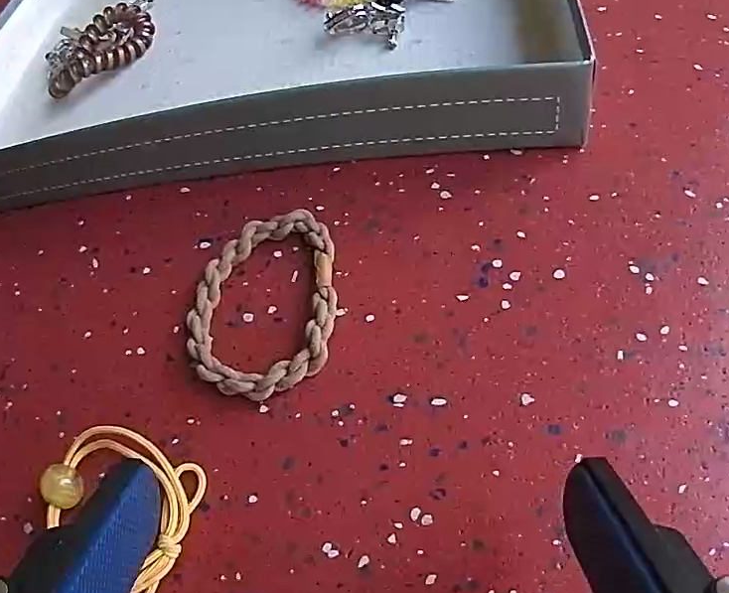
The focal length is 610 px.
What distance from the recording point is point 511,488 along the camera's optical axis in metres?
0.144

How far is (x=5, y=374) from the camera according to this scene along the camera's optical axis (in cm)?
19.3

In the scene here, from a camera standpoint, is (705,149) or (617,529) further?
(705,149)

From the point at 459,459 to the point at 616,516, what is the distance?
63 mm

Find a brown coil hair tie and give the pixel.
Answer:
[103,42]

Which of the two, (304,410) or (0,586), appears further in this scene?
(304,410)

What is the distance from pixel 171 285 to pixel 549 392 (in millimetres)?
124

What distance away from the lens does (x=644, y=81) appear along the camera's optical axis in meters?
0.204

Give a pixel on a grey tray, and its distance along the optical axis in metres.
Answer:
(277,146), 0.201 metres

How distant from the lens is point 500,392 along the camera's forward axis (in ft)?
0.516

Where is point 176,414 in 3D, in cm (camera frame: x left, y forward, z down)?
(5.5, 17.2, 3.5)

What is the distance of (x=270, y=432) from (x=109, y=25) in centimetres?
22.6

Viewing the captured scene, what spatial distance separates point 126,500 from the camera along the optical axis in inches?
3.88

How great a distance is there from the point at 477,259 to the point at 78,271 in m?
0.142

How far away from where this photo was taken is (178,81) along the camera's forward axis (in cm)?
24.9

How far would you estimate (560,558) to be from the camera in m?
0.132

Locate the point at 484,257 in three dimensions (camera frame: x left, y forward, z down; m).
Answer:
(-0.035, 0.179, -0.012)

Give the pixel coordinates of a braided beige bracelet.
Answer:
[262,320]

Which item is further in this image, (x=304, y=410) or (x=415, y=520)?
(x=304, y=410)

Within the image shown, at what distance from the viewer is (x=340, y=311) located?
17.9 cm
